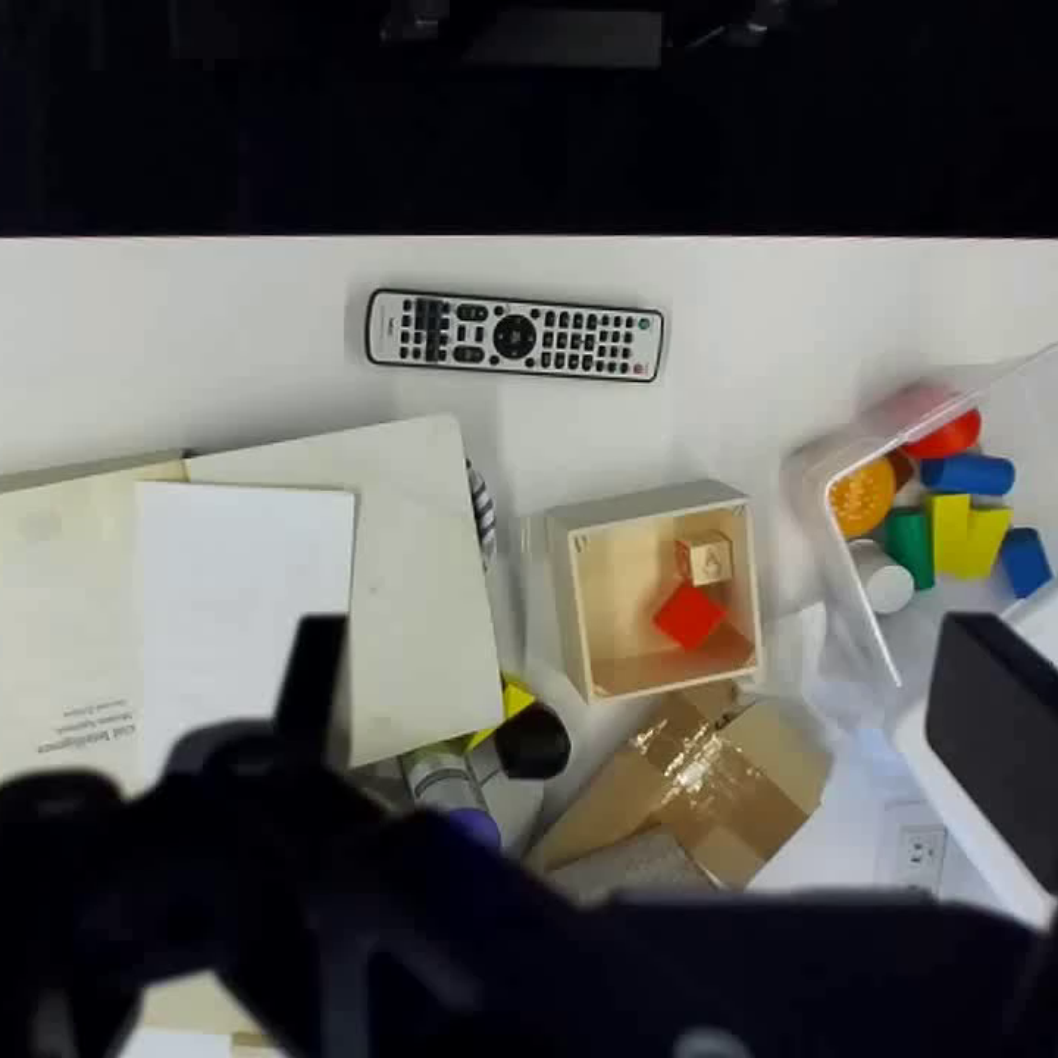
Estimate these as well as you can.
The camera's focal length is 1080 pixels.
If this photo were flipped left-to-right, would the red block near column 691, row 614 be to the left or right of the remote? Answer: left
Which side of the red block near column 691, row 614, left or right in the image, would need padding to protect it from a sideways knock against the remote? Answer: left
